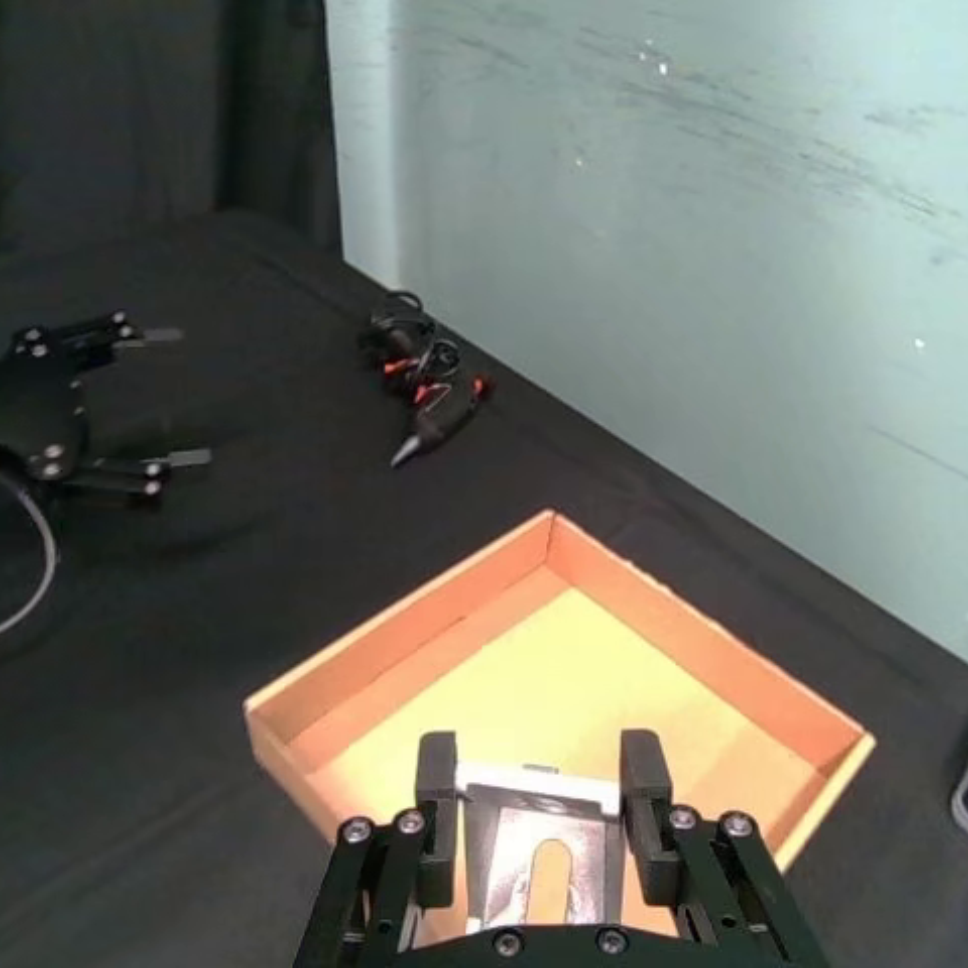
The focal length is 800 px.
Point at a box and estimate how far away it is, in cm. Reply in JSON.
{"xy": [537, 650], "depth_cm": 42.8}
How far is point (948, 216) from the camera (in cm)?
60.6
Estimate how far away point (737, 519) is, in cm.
52.4
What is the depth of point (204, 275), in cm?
72.2
